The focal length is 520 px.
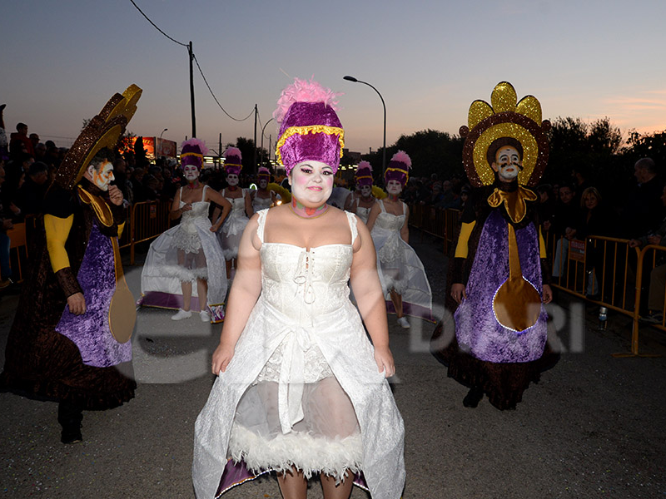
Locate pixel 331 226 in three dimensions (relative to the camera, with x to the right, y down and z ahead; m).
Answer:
(-0.01, -0.12, 2.63)

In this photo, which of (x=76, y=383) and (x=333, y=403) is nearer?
(x=333, y=403)

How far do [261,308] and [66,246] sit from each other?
1.69 metres

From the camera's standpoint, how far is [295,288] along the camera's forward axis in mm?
2542

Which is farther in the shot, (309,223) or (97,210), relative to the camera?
(97,210)

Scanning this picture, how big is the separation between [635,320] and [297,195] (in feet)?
16.7

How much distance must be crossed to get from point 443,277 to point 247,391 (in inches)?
319

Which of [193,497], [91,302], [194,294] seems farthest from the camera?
[194,294]

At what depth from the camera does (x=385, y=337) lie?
2.67 meters

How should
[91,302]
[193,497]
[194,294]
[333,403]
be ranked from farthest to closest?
1. [194,294]
2. [91,302]
3. [193,497]
4. [333,403]

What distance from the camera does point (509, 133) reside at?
421 cm

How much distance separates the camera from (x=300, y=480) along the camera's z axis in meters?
2.56

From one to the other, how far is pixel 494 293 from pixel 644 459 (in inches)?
58.5

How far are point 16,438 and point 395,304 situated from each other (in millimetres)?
4505

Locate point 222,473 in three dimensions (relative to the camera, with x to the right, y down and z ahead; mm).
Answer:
(-553, 1124, 2593)

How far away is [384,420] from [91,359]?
2.18m

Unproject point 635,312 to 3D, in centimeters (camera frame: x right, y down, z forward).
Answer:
(352, 73, 604)

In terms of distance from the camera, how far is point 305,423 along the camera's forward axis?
2.53 m

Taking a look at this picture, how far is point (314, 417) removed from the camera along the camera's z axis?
251cm

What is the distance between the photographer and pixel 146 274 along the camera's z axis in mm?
7233

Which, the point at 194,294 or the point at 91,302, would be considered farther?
the point at 194,294

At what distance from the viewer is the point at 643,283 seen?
6437 millimetres

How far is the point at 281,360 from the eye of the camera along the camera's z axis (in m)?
2.54
